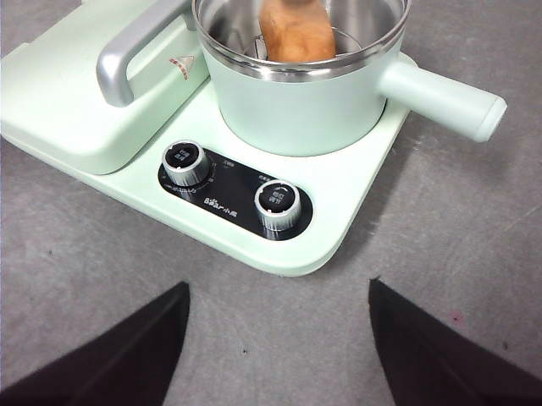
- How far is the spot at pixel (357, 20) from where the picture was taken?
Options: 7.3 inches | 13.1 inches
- 13.1 inches
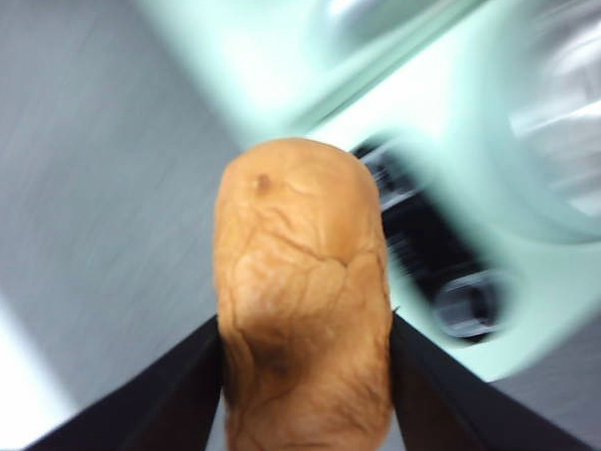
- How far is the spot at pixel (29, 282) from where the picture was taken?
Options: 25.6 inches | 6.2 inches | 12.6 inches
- 12.6 inches
